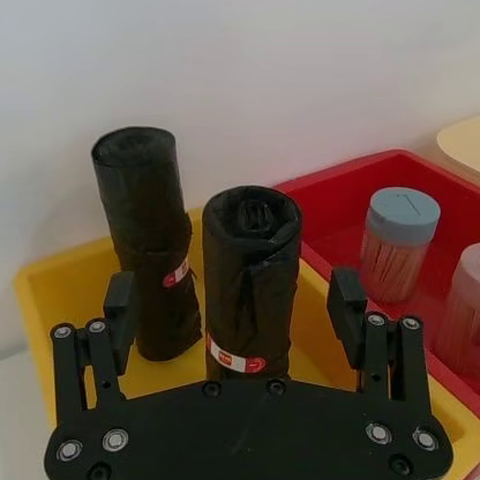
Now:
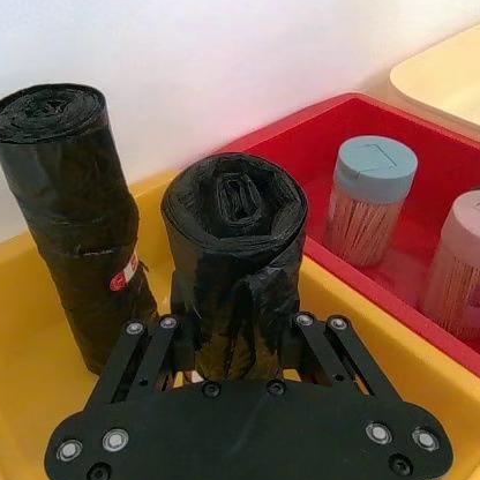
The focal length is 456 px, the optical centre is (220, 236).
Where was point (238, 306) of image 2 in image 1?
[240, 288]
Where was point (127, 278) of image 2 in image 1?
[177, 279]
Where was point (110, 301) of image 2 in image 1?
[161, 295]
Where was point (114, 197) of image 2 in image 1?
[173, 213]
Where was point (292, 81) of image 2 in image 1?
[341, 136]
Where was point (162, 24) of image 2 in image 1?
[229, 86]
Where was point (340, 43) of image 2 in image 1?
[390, 106]
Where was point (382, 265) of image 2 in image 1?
[407, 305]
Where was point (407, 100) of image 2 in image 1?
[448, 160]
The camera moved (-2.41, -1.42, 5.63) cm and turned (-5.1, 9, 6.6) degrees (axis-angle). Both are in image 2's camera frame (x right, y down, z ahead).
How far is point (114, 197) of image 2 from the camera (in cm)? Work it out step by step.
In image 1: (173, 213)
Lens distortion: small
Corrected for the turn = (173, 213) rotated by (5.1, -9, -6.6) degrees = (93, 181)
Shift in x = 93 - 114 = -21 px
Pixels from centre = 93 - 220 = -127 px
Depth = (focal length × move right - pixels from centre × move ahead) / shift = (456 × (-2.41) - (-127) × 5.63) / (-21) = (-1098.96 - (-715.01)) / (-21) = -383.95 / (-21) = 18.3 cm
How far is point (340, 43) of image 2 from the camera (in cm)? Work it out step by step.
In image 1: (390, 106)
Lens distortion: small
Corrected for the turn = (390, 106) rotated by (5.1, -9, -6.6) degrees = (298, 53)
Shift in x = 298 - 340 = -42 px
Pixels from centre = 298 - 220 = 78 px
Depth = (focal length × move right - pixels from centre × move ahead) / shift = (456 × (-2.41) - 78 × 5.63) / (-42) = (-1098.96 - 439.14) / (-42) = -1538.1 / (-42) = 36.6 cm
